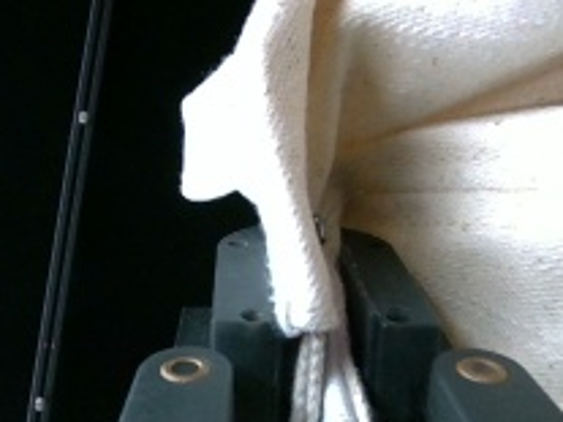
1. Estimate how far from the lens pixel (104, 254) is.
about 120 centimetres
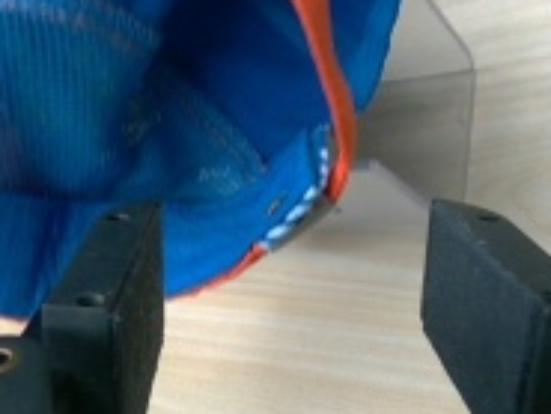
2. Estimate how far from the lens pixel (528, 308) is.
about 7 centimetres
